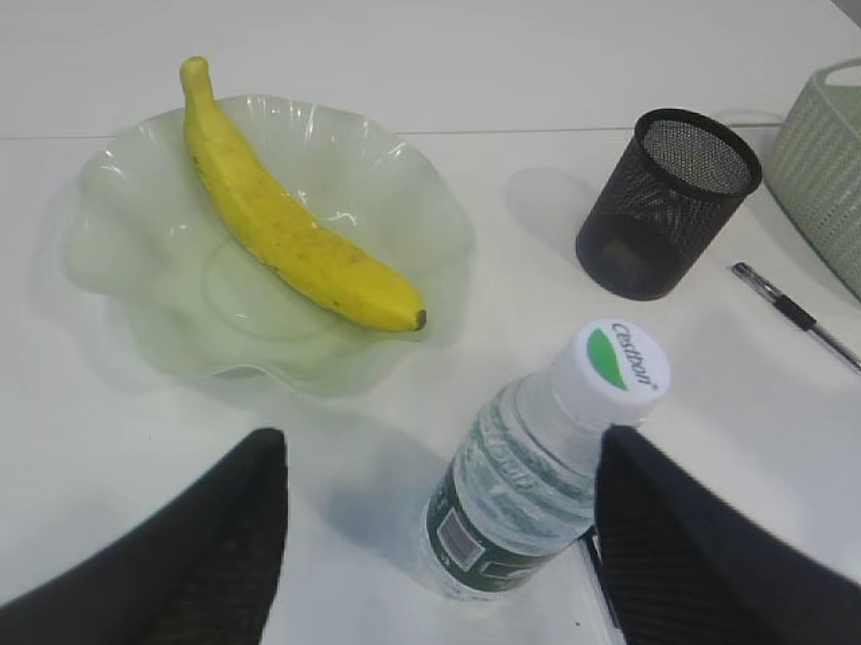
The pen at (763, 288) doesn't move. Which way, right or left, does the bottle cap at (611, 372) need to travel in the image to reach it? Right
Thinking about the bottle cap at (611, 372), would the basket at (814, 161) need to go farther away from the camera or closer to the camera to end up in the same spot? Closer
As the image shows it, is the basket at (814, 161) left or right of the bottle cap at (611, 372)? Right
Does sliding the pen at (763, 288) across to the bottle cap at (611, 372) bring it closer to the camera or take it farther from the camera? Closer
